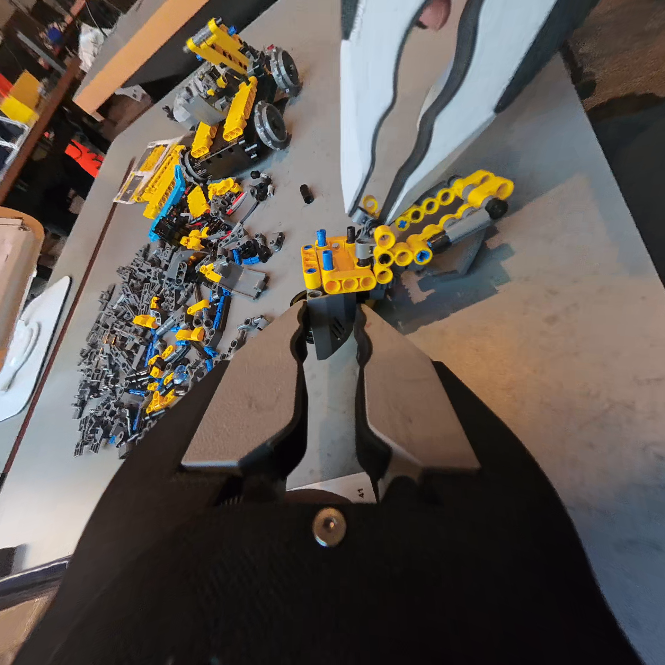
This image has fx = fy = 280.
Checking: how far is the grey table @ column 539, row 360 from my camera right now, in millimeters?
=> 123 millimeters from the camera.
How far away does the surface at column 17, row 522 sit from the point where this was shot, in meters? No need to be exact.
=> Roughly 0.28 meters from the viewpoint.
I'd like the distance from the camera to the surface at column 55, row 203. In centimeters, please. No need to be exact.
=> It's about 180 centimeters away.
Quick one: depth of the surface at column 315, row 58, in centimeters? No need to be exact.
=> Roughly 32 centimeters from the viewpoint.
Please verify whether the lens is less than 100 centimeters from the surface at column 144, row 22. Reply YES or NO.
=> YES
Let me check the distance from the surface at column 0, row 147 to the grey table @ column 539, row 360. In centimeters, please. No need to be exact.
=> About 228 centimeters, straight-line.
